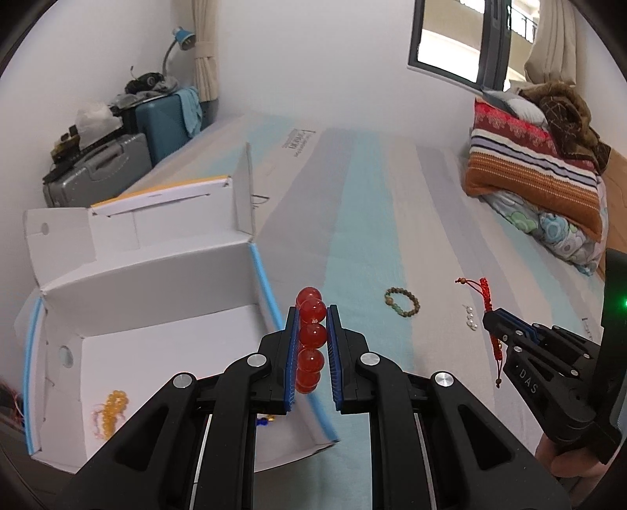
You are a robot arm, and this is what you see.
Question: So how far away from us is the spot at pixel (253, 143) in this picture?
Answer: 877 millimetres.

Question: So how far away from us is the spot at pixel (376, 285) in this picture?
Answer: 407 millimetres.

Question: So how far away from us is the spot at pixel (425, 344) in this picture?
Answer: 321 millimetres.

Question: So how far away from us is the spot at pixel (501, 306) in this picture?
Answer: 382 millimetres.

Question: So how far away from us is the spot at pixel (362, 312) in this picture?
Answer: 360 millimetres.

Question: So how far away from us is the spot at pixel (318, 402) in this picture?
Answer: 159 millimetres.

